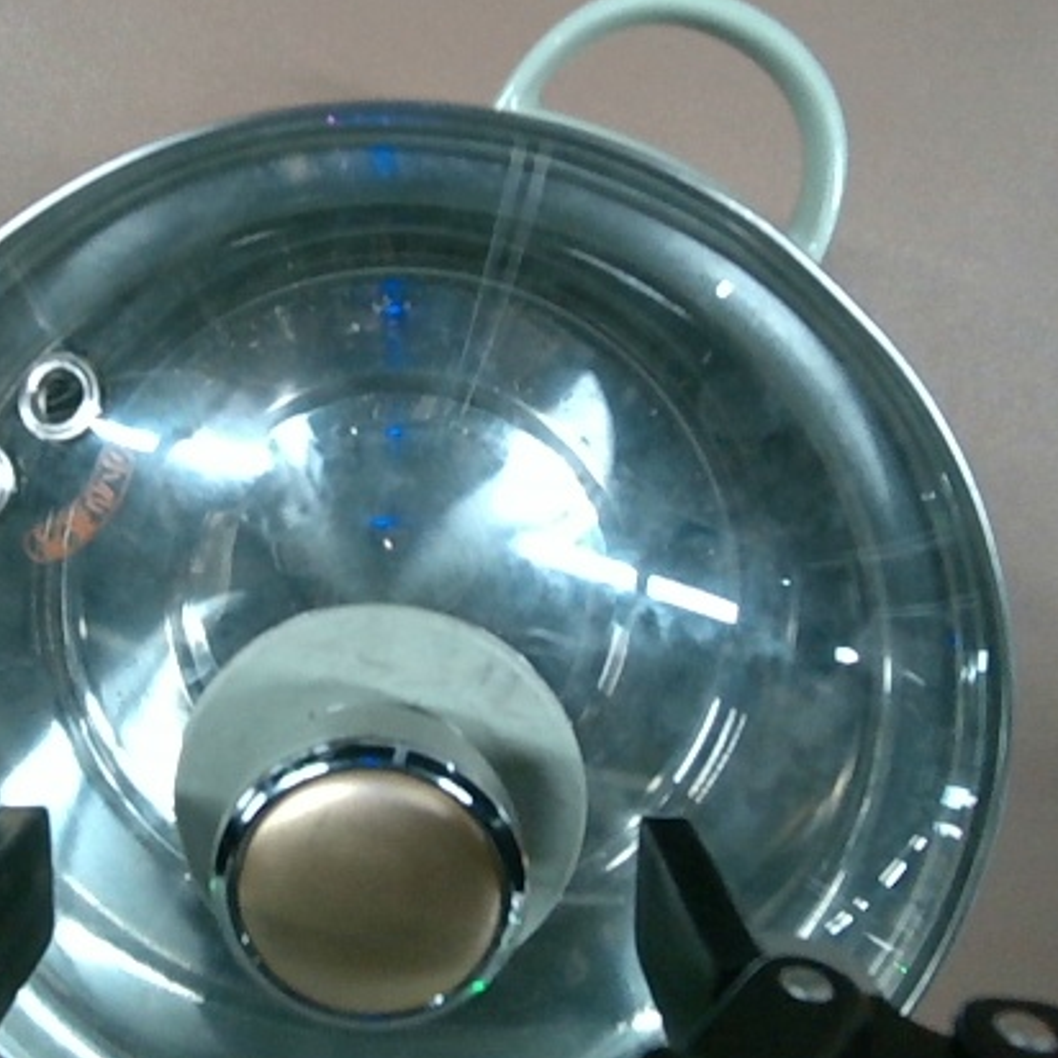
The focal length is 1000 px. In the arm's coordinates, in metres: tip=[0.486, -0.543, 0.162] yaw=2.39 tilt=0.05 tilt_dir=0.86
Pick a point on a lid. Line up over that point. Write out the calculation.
Lid: at (278, 363)
Going straight down, the gripper lands at: (346, 867)
Error right in the image ≈ -0.016 m
Error up in the image ≈ 0.082 m
Image right, in the arm's axes = (cos(yaw), sin(yaw)) = (cos(2.39), sin(2.39)) = (-0.731, 0.683)
Image up, in the arm's axes = (-sin(yaw), cos(yaw)) = (-0.683, -0.731)
Move = error right · image right + error up · image up = -0.016 · (-0.731, 0.683) + 0.082 · (-0.683, -0.731) = (-0.044, -0.071) m
Target = tip + move = (0.486, -0.543) + (-0.044, -0.071) = (0.442, -0.614) m
Length of the move = √((-0.044)² + (-0.071)²) = 0.084 m
Lined up before the move (within 0.02 m)? 0.084 ≥ 0.02, so no
